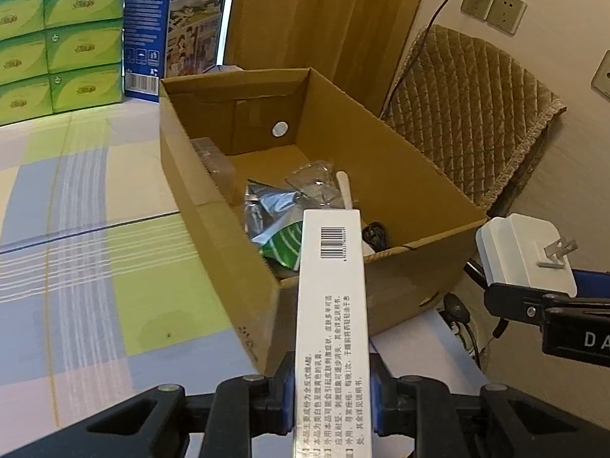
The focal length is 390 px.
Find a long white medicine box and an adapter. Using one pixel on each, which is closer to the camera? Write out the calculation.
Long white medicine box: pixel (334, 311), depth ≈ 14.2 cm
Adapter: pixel (523, 253), depth ≈ 20.5 cm
Comparison: 14.2 < 20.5
Closer to the camera: long white medicine box
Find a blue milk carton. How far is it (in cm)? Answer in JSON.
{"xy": [175, 23], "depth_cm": 51.1}
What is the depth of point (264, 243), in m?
0.295
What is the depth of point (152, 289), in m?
0.352
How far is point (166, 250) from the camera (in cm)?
38.9
